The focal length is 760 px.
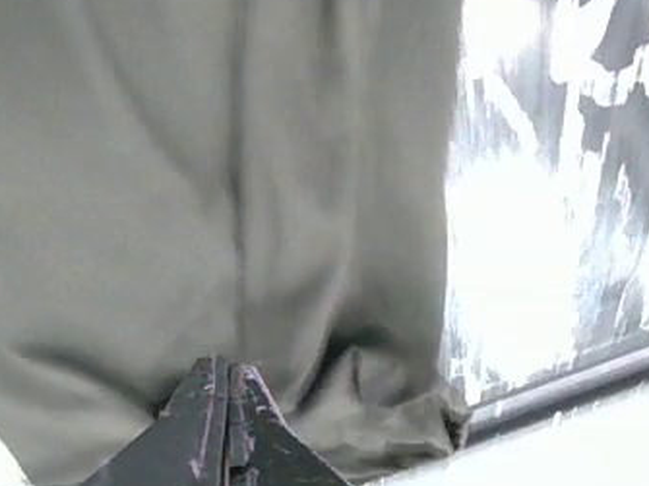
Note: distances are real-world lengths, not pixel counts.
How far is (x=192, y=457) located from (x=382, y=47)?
0.636 ft

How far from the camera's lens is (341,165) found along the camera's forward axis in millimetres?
279

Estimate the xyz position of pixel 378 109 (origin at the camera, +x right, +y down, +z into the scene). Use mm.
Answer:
(18, -47, 271)

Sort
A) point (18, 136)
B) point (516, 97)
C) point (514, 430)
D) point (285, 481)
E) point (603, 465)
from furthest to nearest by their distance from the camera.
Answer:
point (603, 465)
point (514, 430)
point (516, 97)
point (18, 136)
point (285, 481)

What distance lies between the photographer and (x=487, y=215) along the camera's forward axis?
1.050 ft

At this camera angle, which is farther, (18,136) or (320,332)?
(320,332)

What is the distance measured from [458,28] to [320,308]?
0.11 m

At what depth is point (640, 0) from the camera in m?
0.28

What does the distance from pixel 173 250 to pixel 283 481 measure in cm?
20.6

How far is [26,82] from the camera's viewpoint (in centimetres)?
22.5

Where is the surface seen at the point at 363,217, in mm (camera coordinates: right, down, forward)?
(14, -10, 297)

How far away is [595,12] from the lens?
0.916 feet

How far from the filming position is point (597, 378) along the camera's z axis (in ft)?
1.37

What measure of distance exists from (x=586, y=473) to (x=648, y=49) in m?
0.27

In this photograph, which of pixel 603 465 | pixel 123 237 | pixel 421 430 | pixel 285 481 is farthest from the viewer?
pixel 603 465

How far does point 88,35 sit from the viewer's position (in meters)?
0.22

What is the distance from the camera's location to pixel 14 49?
218 millimetres

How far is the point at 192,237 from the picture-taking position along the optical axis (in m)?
0.28

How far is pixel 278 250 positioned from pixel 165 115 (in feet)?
0.22

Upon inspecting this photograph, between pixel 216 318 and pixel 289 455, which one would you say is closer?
pixel 289 455

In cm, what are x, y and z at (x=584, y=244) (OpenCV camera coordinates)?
(11.4, 0.1, 35.0)

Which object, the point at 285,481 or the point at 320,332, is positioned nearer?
the point at 285,481

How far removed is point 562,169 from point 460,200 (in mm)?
44
